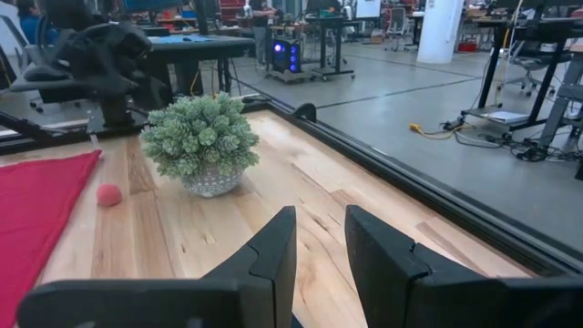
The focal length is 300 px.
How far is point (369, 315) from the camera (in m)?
0.082
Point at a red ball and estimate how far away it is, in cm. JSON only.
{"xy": [107, 190], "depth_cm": 41.4}
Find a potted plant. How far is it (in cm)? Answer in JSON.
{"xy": [199, 139], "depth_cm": 35.6}
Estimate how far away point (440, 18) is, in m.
4.819
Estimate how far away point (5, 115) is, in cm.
56.8
